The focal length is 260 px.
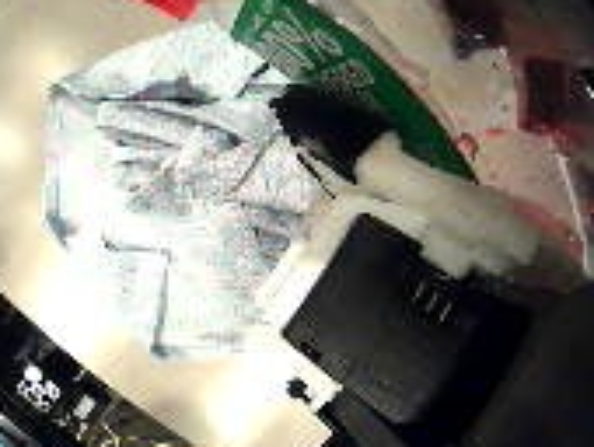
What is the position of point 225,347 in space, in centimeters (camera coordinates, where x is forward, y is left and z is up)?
(23.9, 6.7, -12.3)

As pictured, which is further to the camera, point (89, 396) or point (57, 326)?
point (89, 396)

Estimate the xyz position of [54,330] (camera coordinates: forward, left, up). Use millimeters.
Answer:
(180, 246, -101)

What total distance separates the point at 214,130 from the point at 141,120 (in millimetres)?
63

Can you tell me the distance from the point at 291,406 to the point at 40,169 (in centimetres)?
39.3

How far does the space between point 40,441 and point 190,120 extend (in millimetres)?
357

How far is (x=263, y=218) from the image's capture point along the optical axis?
23.0 centimetres

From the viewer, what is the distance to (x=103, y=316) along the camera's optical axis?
0.664 feet

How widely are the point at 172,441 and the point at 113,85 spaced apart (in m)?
1.236

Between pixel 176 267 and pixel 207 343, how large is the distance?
85 mm

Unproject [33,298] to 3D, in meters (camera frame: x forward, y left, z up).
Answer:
(0.175, 0.267, -0.064)

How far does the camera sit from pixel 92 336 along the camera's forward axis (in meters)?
0.196

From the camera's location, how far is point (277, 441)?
25.9cm

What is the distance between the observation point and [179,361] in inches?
8.98

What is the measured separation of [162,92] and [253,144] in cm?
8.4

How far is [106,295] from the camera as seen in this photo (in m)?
0.202

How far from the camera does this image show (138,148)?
20.7cm

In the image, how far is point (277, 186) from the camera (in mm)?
220

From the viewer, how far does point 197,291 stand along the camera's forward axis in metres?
0.240

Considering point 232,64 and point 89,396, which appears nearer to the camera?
point 232,64
